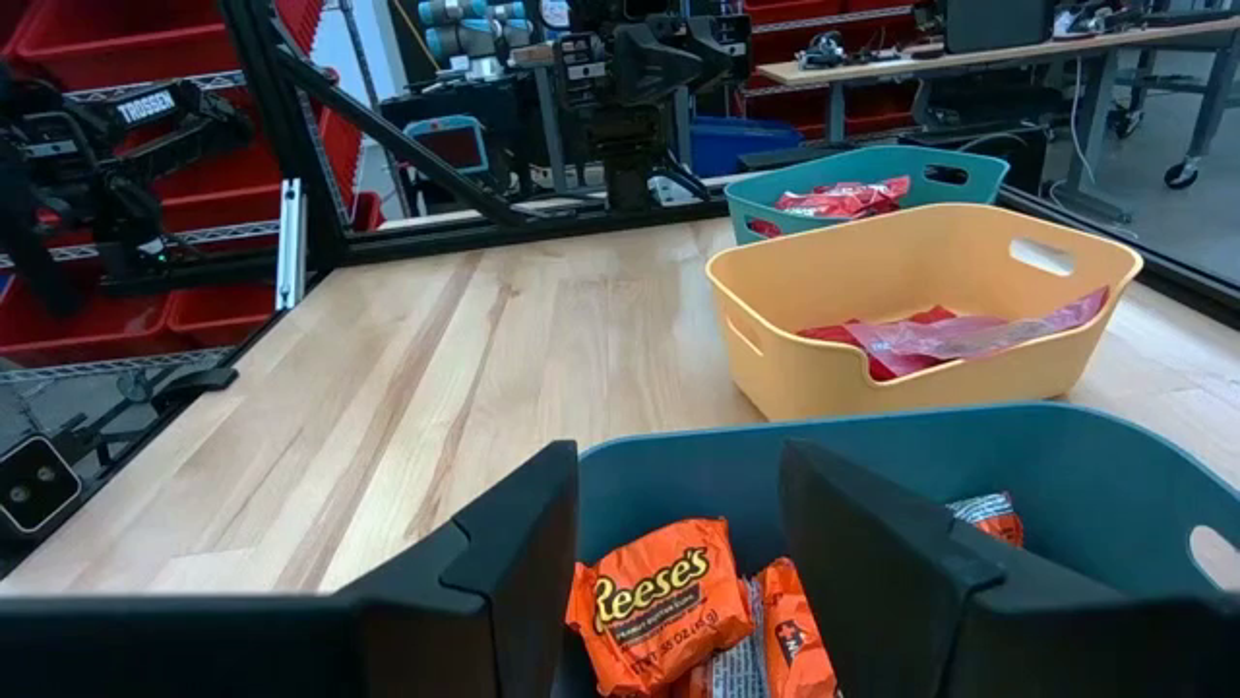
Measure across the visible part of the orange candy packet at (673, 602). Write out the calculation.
Actual span ≈ 5.3 cm
Edges: (586, 641), (735, 576)
Span in the image = sqrt((735 - 586)^2 + (641 - 576)^2) = 163 px
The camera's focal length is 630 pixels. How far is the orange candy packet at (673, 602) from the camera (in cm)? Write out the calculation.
Distance = focal length * actual span / span in the image = 630 * 5.3 / 163 = 20.5 cm
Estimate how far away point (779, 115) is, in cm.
332.7
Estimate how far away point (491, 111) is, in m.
2.836
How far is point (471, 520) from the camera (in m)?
0.074
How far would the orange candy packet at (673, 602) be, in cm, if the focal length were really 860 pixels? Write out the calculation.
Distance = focal length * actual span / span in the image = 860 * 5.3 / 163 = 28.0 cm
